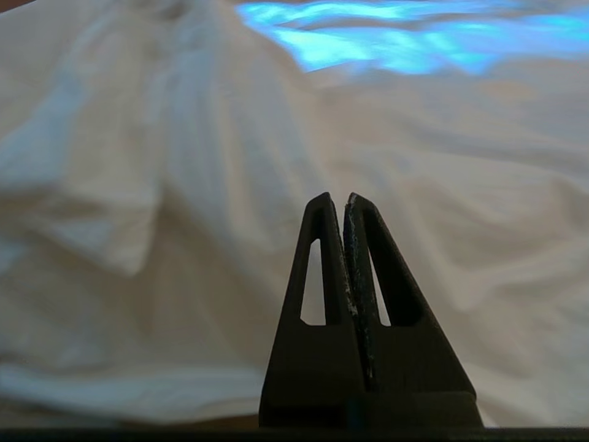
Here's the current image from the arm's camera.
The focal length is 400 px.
[INFO] closest between point [124, 42] and point [548, 371]: point [548, 371]
[INFO] point [24, 253] distance from lens: 17.1 in
[INFO] farther one between point [153, 45] and point [563, 371]: point [153, 45]
[INFO] viewer distance to point [262, 42]: 13.7 in
